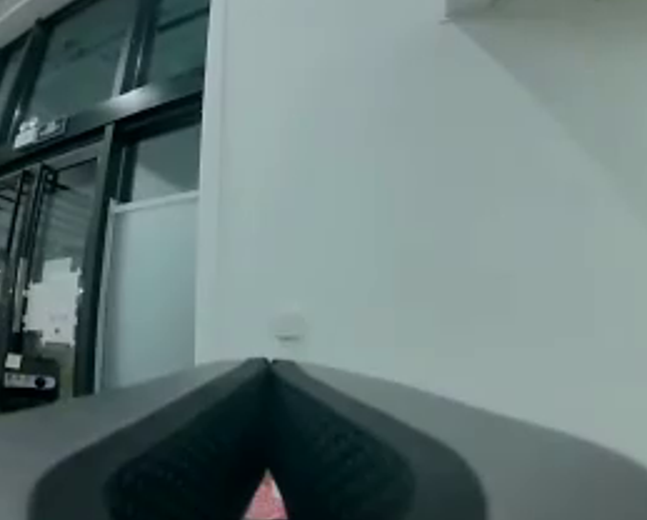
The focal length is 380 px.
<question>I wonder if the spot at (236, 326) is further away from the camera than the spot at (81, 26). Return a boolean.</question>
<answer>False</answer>
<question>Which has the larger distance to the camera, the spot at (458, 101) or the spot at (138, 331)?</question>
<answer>The spot at (138, 331), I'd say.</answer>
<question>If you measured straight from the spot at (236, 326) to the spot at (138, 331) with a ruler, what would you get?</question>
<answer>Roughly 84 centimetres in a straight line.</answer>
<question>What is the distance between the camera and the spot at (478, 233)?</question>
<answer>120 centimetres from the camera.</answer>
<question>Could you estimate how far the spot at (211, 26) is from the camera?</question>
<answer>It's about 168 centimetres away.</answer>
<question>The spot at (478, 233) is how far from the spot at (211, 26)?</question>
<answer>Around 166 centimetres.</answer>
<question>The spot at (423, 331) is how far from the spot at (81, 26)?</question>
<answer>My estimate is 395 centimetres.</answer>
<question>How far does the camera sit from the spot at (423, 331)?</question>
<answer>Maybe 121 centimetres.</answer>
